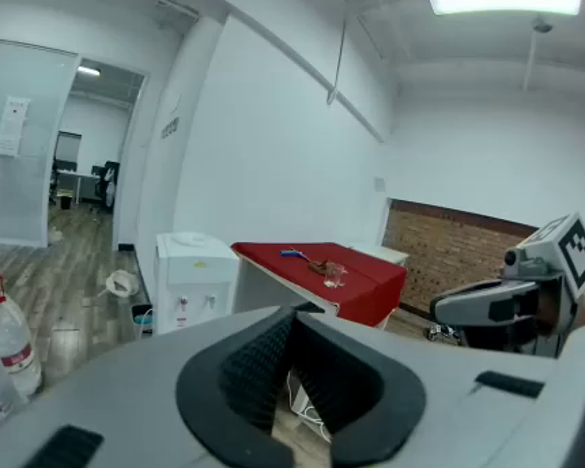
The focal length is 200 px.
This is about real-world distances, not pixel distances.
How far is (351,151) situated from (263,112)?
112.7 cm

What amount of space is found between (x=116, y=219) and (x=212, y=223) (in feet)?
7.170

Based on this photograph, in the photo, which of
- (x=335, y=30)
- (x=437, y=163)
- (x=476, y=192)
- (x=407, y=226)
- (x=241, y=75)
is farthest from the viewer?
(x=407, y=226)

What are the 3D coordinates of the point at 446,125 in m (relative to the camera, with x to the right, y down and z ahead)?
(1.907, -1.294, 1.940)

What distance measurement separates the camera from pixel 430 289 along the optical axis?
7.235 feet

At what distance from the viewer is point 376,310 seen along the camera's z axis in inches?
43.40

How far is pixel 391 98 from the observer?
2.286 m

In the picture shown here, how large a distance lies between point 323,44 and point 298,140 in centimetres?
91.8

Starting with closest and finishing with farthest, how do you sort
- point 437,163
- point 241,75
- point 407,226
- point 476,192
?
point 241,75 → point 476,192 → point 437,163 → point 407,226

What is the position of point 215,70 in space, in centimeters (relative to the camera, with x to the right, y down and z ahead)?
(-41.9, -87.9, 86.2)

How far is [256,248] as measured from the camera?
127.8cm

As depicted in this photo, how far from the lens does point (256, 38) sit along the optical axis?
941 millimetres

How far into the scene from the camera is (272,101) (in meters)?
1.170

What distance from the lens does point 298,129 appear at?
138.9cm

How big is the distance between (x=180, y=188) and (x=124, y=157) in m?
2.072

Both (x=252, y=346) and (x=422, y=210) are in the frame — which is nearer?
(x=252, y=346)

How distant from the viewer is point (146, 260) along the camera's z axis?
1593 millimetres

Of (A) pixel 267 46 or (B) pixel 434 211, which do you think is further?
(B) pixel 434 211

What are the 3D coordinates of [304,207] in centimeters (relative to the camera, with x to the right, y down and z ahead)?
(9.4, -21.6, 164.1)

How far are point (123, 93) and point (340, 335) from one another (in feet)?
16.604

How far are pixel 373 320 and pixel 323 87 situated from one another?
5.839 ft

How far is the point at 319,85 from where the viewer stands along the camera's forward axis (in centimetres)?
141.3

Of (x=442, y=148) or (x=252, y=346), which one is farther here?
(x=442, y=148)
